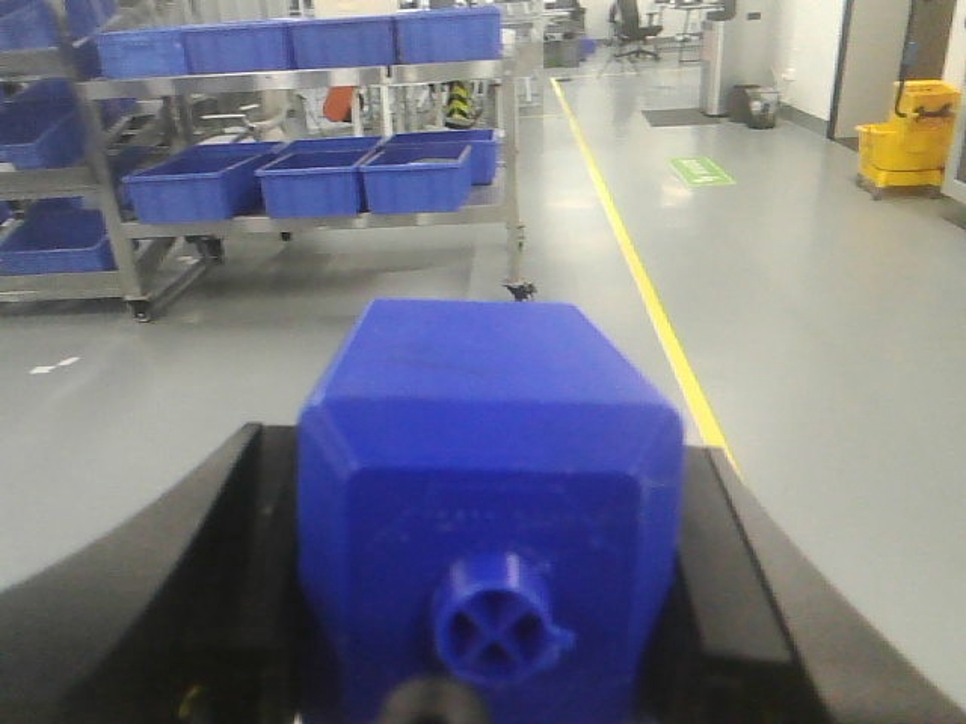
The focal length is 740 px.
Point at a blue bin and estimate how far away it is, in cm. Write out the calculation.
Position in the image: (461, 33)
Edges: (397, 38), (500, 31)
Apparent span = √((500 - 397)² + (38 - 31)²) = 103 px
Physical span ≈ 33.1 cm
Distance from the camera = focal length · physical span / apparent span = 740 · 33.1 / 103 = 237.8 cm
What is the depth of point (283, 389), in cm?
228.6
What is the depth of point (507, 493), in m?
0.075
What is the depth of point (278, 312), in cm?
281.2
